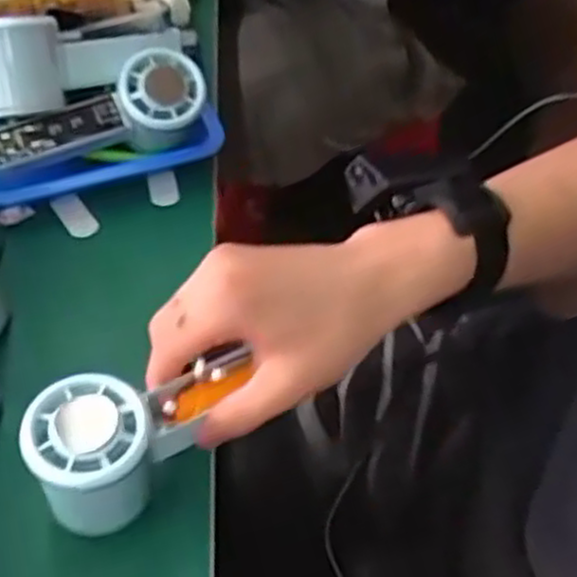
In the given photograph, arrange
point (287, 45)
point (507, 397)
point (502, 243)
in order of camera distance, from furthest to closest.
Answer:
point (287, 45) → point (507, 397) → point (502, 243)

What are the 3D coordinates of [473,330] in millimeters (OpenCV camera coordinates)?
(112, 25, 489)

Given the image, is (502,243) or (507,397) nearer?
(502,243)

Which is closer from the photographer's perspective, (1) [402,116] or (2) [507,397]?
(2) [507,397]

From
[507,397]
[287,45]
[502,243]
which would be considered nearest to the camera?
[502,243]

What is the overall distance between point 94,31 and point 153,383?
272 mm

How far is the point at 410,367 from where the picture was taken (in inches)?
18.75

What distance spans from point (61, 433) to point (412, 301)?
0.584ft

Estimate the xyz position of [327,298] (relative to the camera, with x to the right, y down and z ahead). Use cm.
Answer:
(1.7, 0.5, 36.4)

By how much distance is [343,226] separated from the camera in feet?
4.061

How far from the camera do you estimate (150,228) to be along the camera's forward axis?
515 millimetres

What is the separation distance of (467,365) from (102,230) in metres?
0.247

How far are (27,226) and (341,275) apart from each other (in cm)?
23.5

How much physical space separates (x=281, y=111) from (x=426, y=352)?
18.94 inches

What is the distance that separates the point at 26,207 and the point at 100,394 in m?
0.200

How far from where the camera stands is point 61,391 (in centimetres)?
34.5

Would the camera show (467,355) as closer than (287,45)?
Yes

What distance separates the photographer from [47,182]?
48.4cm

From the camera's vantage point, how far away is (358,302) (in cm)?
37.1

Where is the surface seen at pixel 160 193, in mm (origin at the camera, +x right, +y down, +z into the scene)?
(-90, -66, 521)

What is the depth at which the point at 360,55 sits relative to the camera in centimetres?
86.8

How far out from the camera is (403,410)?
1.519 ft

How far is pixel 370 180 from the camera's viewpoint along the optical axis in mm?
432
